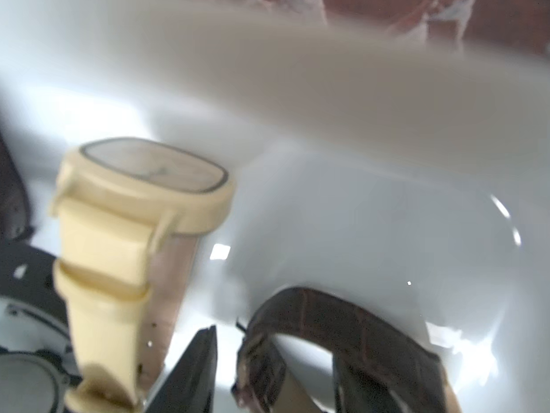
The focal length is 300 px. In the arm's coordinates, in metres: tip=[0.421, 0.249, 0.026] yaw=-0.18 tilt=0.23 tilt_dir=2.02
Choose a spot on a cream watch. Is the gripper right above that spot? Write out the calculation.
Cream watch: pixel (146, 206)
Going straight down, the gripper lands at: (271, 344)
Offset right in the image ≈ -0.018 m
Offset up in the image ≈ 0.055 m
Image right, in the arm's axes = (cos(yaw), sin(yaw)) = (cos(-0.18), sin(-0.18)) = (0.984, -0.179)
Image up, in the arm's axes = (-sin(yaw), cos(yaw)) = (0.179, 0.984)
Move = offset right × image right + offset up × image up = -0.018 × (0.984, -0.179) + 0.055 × (0.179, 0.984) = (-0.008, 0.057) m
New position = tip + move = (0.421, 0.249) + (-0.008, 0.057) = (0.413, 0.306) m
Length of the move = √((-0.008)² + 0.057²) = 0.058 m
Lined up (within 0.02 m)? 0.058 ≥ 0.02, so no
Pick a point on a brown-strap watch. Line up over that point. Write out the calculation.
Brown-strap watch: pixel (359, 340)
Going straight down, the gripper lands at: (271, 344)
Offset right in the image ≈ 0.025 m
Offset up in the image ≈ 0.015 m
Image right, in the arm's axes = (cos(yaw), sin(yaw)) = (cos(-0.18), sin(-0.18)) = (0.984, -0.179)
Image up, in the arm's axes = (-sin(yaw), cos(yaw)) = (0.179, 0.984)
Move = offset right × image right + offset up × image up = 0.025 × (0.984, -0.179) + 0.015 × (0.179, 0.984) = (0.027, 0.010) m
New position = tip + move = (0.421, 0.249) + (0.027, 0.010) = (0.448, 0.259) m
Length of the move = √(0.027² + 0.010²) = 0.029 m
Already lined up (within 0.02 m)? 0.029 ≥ 0.02, so no
